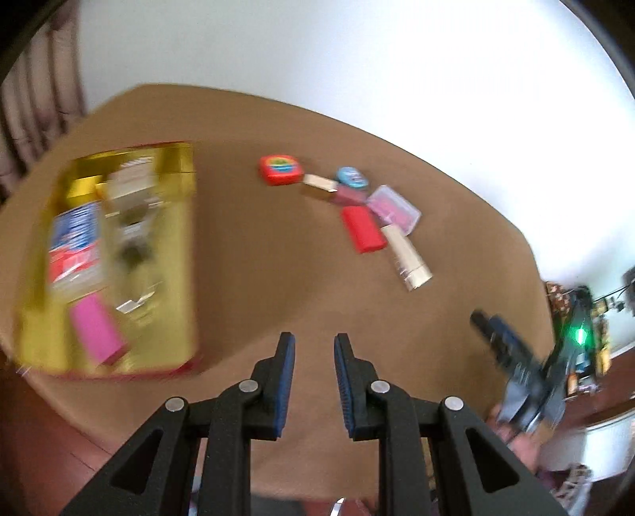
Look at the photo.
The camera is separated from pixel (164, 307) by 17 centimeters.
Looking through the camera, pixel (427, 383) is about 19 centimeters away.
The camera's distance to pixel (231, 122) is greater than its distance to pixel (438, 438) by 27 centimeters.
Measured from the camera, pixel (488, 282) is 29 centimeters away.
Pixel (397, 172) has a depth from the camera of 36 centimeters.
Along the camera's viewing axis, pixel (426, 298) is 24 centimeters out.
